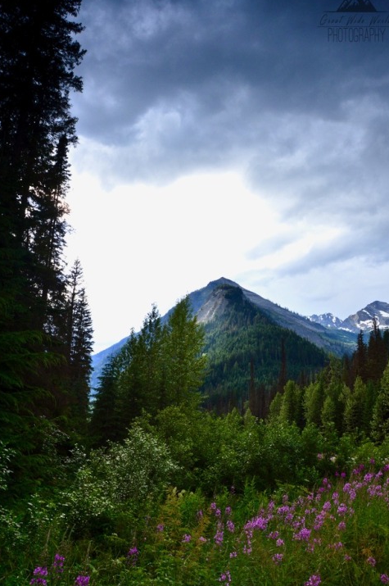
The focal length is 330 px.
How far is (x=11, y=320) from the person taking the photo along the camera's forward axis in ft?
28.0

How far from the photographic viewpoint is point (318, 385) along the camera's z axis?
62.0 m

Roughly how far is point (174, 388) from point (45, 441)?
38.4 feet

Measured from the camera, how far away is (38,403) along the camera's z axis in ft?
33.8

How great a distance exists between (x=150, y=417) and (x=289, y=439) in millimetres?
7755

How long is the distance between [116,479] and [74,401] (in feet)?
42.1

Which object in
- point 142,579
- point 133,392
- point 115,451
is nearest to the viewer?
point 142,579

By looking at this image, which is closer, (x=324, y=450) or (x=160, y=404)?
(x=324, y=450)

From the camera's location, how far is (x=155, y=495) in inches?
291

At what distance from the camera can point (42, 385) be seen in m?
10.0

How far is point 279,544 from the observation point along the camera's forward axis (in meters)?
3.99

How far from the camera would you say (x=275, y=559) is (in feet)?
12.5

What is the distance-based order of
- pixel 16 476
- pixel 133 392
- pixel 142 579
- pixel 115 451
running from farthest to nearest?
pixel 133 392
pixel 115 451
pixel 16 476
pixel 142 579

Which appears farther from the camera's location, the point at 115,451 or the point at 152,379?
the point at 152,379

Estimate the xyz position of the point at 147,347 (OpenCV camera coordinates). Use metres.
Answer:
(-3.46, 3.96, 23.68)

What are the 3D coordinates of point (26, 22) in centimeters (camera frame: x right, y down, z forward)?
(-632, -1014, 1243)

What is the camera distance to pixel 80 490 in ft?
20.6

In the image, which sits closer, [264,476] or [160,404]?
[264,476]

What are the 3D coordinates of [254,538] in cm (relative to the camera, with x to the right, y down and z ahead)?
(80, 328, 433)

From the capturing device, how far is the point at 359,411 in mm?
48397

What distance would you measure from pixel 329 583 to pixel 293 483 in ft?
19.2

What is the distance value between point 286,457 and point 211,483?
7.71 feet

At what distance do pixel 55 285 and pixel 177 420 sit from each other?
8.46 metres
